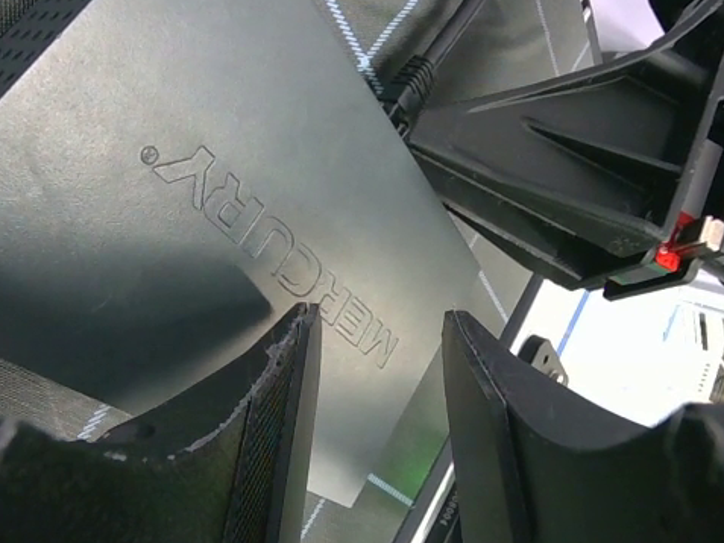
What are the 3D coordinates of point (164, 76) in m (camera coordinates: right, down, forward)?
(-0.038, -0.038, 0.115)

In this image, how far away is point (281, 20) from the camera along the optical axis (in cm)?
13.1

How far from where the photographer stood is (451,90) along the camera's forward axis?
226mm

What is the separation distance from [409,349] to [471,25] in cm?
12.6

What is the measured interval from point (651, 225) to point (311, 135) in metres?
0.099

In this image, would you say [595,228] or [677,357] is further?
[677,357]

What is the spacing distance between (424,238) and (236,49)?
3.63 inches

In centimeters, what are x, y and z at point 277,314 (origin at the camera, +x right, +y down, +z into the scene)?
(-2.2, 1.1, 15.5)

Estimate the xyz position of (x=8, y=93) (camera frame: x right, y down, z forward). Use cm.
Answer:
(-5.7, -2.9, 9.6)

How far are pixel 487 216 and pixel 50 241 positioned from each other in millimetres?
141

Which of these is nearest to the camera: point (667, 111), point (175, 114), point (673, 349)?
point (175, 114)

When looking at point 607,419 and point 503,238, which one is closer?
point 607,419

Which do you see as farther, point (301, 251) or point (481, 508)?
point (301, 251)

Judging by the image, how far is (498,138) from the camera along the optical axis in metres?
0.180

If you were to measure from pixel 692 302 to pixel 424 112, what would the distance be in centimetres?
52.9

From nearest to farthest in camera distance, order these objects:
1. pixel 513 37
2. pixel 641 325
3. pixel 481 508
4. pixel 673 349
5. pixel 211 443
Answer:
pixel 211 443 → pixel 481 508 → pixel 513 37 → pixel 641 325 → pixel 673 349

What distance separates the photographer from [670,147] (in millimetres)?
182

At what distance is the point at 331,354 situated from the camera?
175mm

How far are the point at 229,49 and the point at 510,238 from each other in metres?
0.122

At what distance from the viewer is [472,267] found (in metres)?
0.225

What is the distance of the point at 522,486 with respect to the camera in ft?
0.209

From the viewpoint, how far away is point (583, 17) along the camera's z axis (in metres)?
0.295

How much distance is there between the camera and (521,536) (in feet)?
0.216
